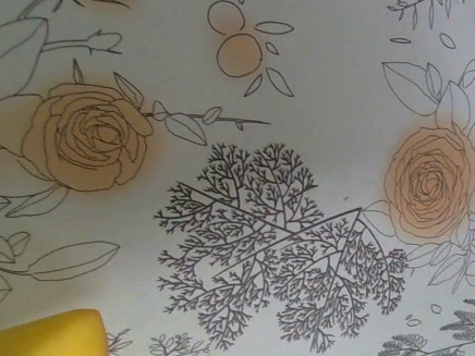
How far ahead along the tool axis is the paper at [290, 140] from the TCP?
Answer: Approximately 45 mm.
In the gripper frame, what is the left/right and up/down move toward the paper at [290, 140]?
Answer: Left by 3 mm, up by 26 mm.
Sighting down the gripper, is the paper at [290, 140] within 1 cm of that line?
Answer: No
